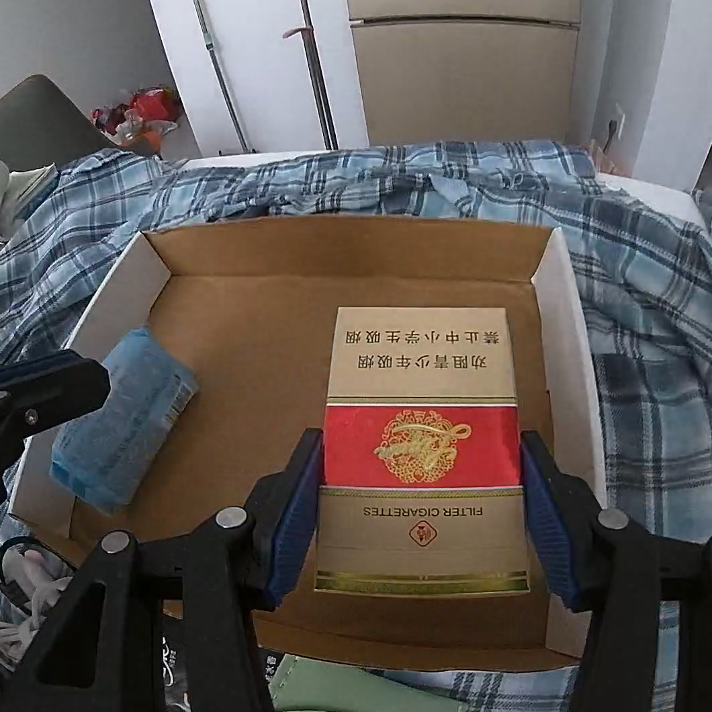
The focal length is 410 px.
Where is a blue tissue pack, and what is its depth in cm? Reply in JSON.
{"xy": [103, 455], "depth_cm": 12.8}
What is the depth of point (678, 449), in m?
0.155
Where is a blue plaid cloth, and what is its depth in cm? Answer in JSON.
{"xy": [711, 361], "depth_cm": 16.0}
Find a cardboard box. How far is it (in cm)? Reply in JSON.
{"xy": [420, 510], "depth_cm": 10.0}
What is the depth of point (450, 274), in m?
0.217
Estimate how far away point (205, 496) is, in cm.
15.7
